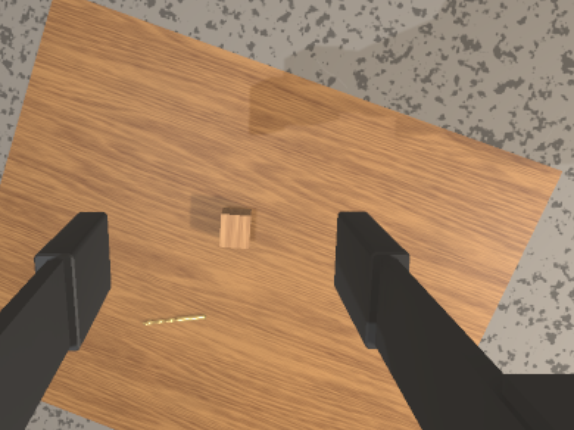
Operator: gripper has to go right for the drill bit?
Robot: no
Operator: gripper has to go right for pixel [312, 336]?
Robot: yes
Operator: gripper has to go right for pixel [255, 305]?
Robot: yes
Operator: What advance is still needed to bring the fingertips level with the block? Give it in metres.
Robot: roughly 0.201 m
